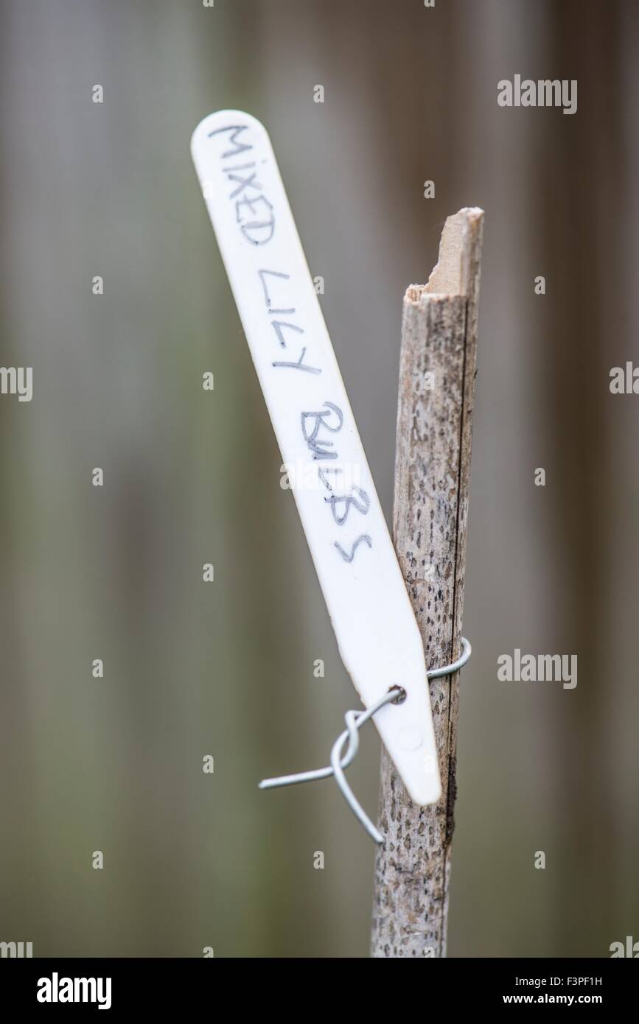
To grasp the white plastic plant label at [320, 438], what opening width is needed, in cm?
1.3 cm.
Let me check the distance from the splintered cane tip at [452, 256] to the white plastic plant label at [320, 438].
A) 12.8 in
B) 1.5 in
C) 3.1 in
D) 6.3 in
B)
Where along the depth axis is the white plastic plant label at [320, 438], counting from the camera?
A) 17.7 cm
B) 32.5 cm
A)
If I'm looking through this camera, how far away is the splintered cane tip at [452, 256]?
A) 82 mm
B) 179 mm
B)
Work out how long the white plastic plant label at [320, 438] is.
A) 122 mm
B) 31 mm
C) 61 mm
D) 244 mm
A)
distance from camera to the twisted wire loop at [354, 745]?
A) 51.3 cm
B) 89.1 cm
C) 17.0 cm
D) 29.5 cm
C)
